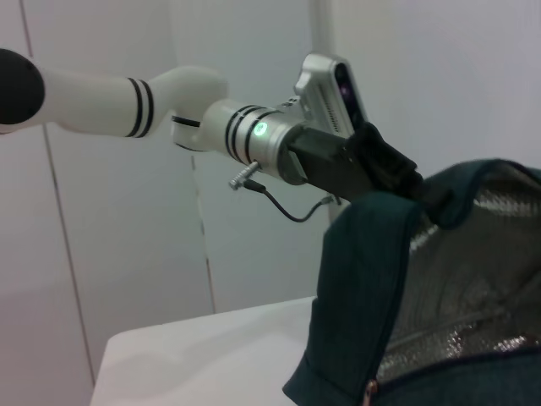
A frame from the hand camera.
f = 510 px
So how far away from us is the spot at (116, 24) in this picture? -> roughly 1.445 meters
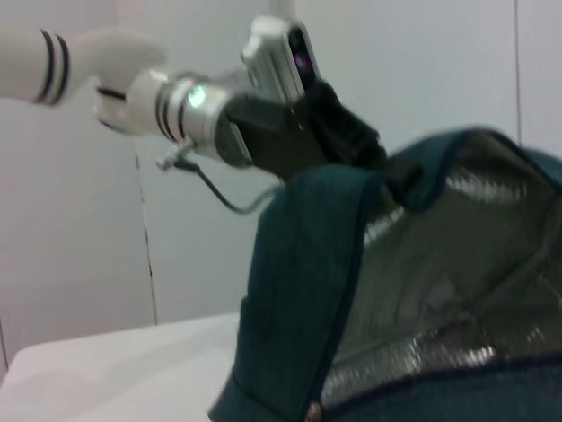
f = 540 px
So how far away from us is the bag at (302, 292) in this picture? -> roughly 0.247 meters
